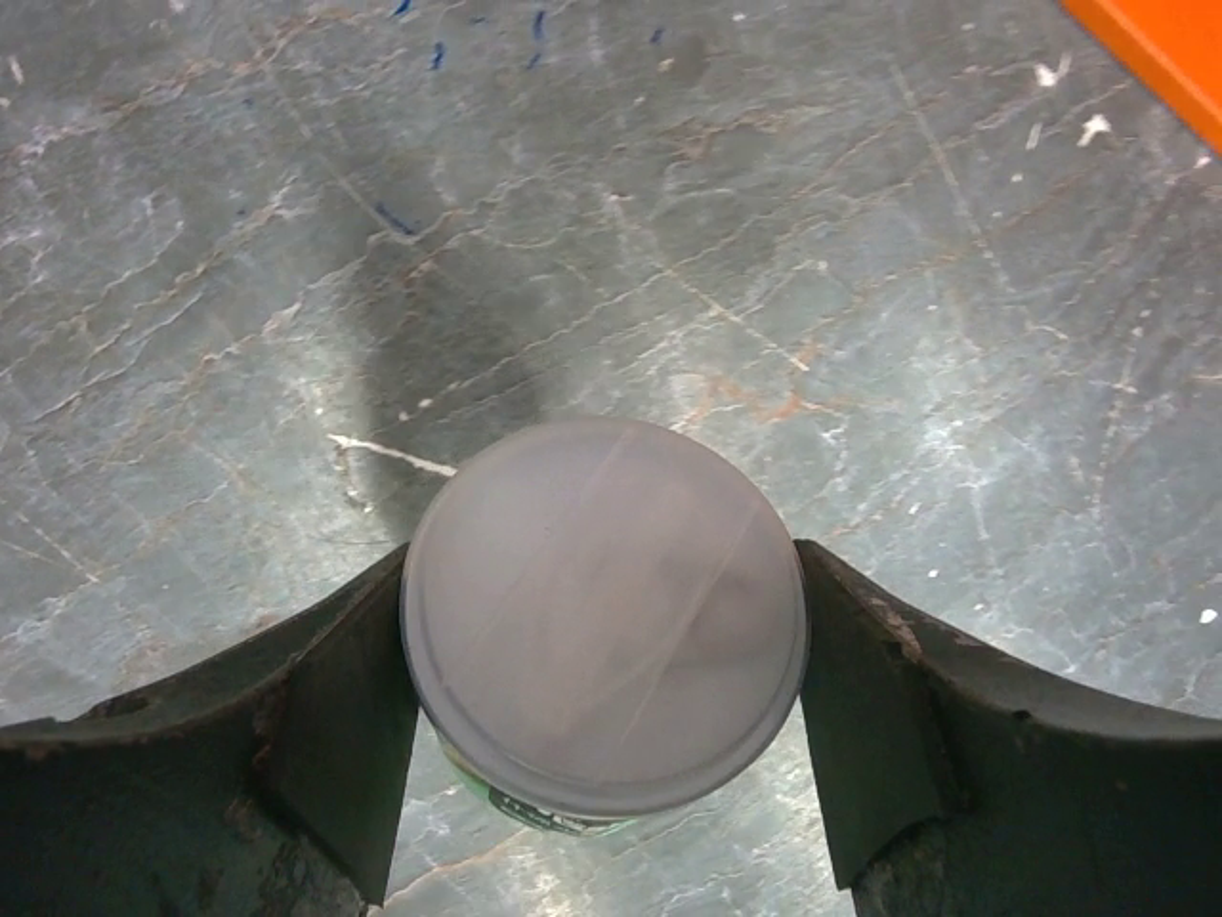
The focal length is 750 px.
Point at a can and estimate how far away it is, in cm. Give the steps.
Position in the image: (608, 635)
Edges: (539, 426), (670, 809)
Size in pixels = √((670 − 539)² + (809 − 426)²) = 405 px
True size ≈ 6.6 cm
Depth = focal length × true size / size in pixels = 750 × 6.6 / 405 = 12.2 cm
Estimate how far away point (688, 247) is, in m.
0.216
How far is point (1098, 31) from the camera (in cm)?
22.5
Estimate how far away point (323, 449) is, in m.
0.207
